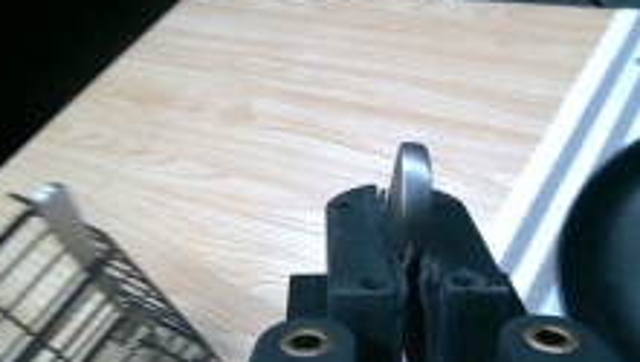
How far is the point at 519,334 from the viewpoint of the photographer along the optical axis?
0.227ft

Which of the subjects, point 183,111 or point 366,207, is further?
point 183,111

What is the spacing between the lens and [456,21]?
1.757ft

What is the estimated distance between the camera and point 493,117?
1.451 feet

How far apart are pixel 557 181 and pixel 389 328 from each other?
33.9 cm

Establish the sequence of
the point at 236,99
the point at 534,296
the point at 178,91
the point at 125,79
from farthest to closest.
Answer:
the point at 125,79, the point at 178,91, the point at 236,99, the point at 534,296

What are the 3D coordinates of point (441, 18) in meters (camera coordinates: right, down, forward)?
(0.105, -0.140, 0.544)

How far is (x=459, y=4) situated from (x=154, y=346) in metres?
0.375

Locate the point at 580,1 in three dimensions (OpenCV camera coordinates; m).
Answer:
(0.630, -0.434, 1.507)

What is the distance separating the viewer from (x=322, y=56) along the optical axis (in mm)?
570

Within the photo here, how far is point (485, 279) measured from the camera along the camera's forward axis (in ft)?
0.253

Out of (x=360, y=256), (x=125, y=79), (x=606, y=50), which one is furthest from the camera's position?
(x=125, y=79)

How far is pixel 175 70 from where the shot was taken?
0.645 metres

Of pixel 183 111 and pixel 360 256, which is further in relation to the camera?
pixel 183 111

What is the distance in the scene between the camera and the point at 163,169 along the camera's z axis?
0.538m

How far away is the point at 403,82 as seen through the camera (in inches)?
19.86

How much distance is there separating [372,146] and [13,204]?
13.66 inches

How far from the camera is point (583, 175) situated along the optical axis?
381 millimetres

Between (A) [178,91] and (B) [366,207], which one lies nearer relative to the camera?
(B) [366,207]

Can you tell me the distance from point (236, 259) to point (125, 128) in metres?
0.233

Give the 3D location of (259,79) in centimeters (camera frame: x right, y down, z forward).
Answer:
(-5.5, -9.2, 58.0)

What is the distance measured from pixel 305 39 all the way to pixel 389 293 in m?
0.545

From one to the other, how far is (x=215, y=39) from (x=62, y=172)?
205 millimetres
